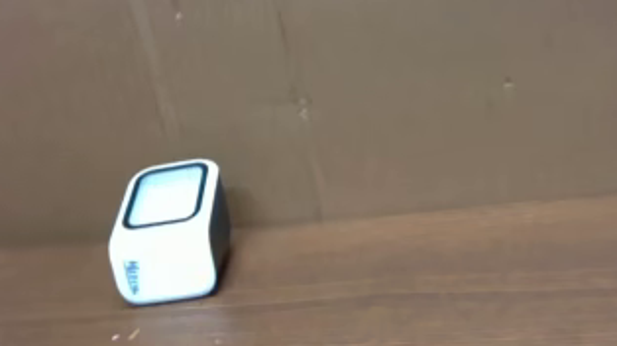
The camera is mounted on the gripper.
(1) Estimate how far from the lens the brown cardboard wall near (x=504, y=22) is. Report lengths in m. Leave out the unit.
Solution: 0.549
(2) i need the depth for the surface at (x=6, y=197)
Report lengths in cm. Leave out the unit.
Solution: 75.8
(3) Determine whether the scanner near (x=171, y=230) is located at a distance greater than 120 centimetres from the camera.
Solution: no
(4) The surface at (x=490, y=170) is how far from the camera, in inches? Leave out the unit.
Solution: 23.6
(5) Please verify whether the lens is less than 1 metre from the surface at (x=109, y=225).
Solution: yes
